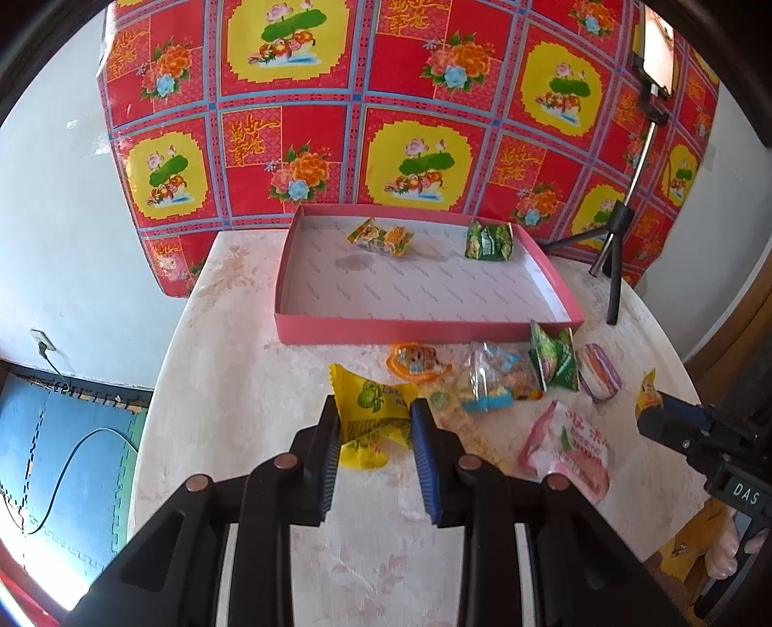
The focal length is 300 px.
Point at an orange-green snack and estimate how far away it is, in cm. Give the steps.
Position in the image: (381, 237)
Opposite edges: (352, 230), (408, 244)
Size in the image = √((408 - 352)² + (244 - 230)²) = 58 px
Physical size ≈ 6.0 cm
Depth = focal length · physical size / size in the image = 300 · 6.0 / 58 = 31.0 cm
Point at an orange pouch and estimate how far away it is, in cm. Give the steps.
Position in the image: (414, 359)
Opposite edges: (389, 356), (448, 371)
Size in the image = √((448 - 389)² + (371 - 356)²) = 61 px
Physical size ≈ 4.3 cm
Depth = focal length · physical size / size in the image = 300 · 4.3 / 61 = 21.1 cm
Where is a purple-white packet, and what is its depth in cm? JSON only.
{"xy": [598, 371], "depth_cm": 21.3}
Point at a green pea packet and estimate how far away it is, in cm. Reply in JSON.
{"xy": [488, 240], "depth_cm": 30.8}
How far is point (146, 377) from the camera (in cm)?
55.9
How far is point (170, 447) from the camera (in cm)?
14.8
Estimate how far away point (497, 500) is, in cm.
6.1
